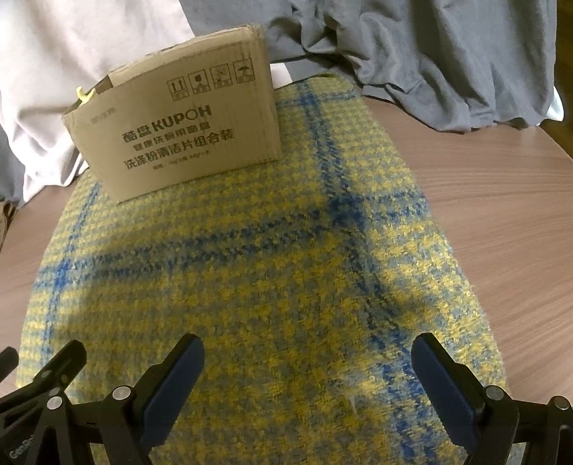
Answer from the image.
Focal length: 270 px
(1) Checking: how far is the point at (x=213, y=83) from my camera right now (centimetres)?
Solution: 20.6 centimetres
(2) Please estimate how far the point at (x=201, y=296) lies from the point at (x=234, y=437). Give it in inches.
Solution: 4.3 inches
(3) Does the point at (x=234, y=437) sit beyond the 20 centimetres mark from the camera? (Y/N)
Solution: N
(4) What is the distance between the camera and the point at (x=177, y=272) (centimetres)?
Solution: 21.8 centimetres
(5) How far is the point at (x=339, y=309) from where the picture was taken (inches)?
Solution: 6.9 inches
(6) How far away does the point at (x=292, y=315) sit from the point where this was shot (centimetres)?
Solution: 17.8 centimetres
